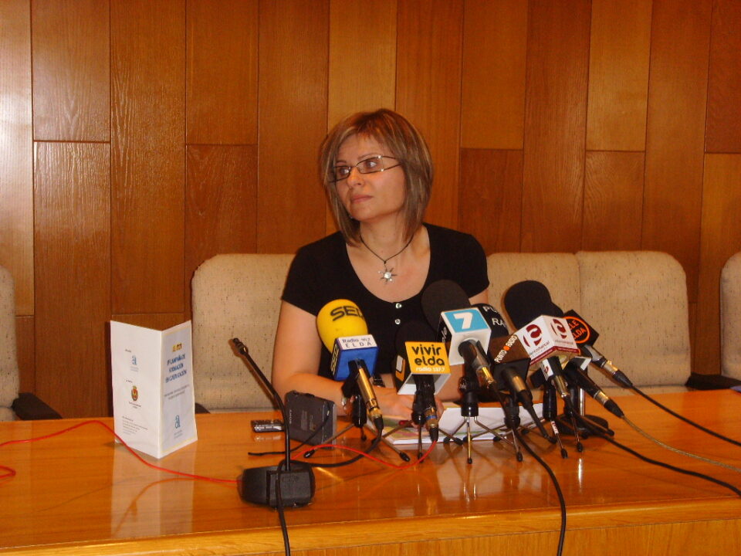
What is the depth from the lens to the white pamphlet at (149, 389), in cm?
213.1
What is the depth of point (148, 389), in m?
2.071
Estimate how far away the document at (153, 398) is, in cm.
213.1
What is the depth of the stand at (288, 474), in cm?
194.0
